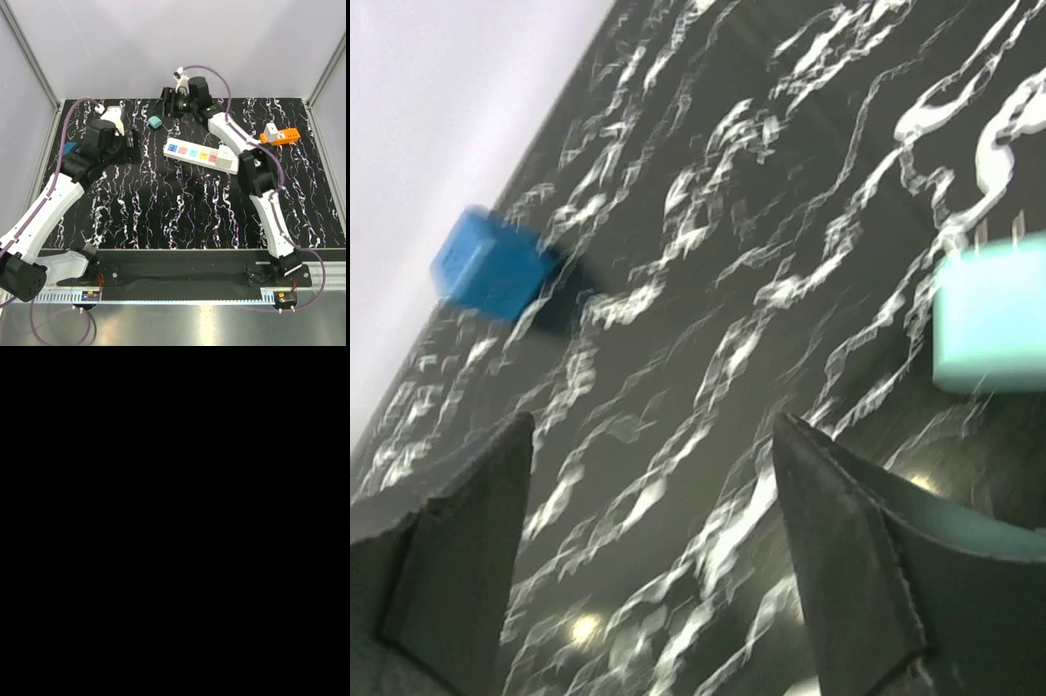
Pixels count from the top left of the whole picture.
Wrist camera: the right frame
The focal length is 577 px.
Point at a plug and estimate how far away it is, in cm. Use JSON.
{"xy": [1005, 334], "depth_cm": 19.6}
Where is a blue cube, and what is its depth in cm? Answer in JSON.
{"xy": [488, 265], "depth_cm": 42.2}
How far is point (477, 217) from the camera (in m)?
0.436
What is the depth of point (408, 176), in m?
0.552
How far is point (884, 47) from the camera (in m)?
0.292
